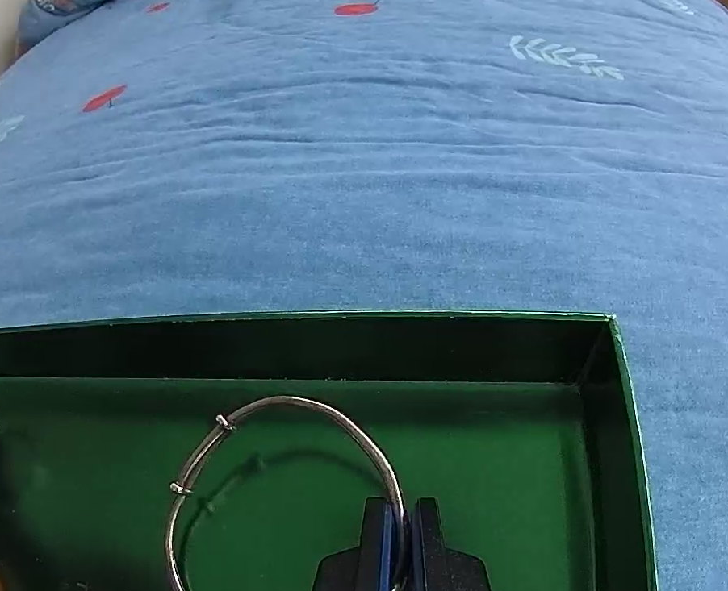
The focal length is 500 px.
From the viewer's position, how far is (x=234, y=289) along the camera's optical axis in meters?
0.190

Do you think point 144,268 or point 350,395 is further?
point 144,268

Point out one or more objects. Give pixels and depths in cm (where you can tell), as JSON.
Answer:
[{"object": "bedspread", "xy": [470, 195], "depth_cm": 21.5}, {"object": "tray", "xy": [260, 335], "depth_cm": 13.8}, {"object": "thin silver bangle", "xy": [260, 509]}]

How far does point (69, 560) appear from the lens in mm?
122

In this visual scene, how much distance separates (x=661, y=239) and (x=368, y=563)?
180 millimetres

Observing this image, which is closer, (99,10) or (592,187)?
(592,187)

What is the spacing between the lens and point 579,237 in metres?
0.190

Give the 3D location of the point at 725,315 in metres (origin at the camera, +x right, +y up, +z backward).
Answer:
(0.137, -0.002, -0.155)

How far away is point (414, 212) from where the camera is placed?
0.210 metres

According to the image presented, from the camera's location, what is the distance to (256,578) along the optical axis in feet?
0.379

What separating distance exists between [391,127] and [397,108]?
0.024 m

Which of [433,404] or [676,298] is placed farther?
[676,298]

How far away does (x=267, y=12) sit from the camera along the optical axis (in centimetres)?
48.9

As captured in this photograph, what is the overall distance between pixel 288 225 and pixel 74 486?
0.443ft

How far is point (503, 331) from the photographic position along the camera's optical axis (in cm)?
12.5

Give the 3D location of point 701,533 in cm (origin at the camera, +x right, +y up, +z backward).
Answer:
(9.7, -6.4, -10.6)

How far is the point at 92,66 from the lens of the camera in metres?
0.498

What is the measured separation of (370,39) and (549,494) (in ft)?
1.212
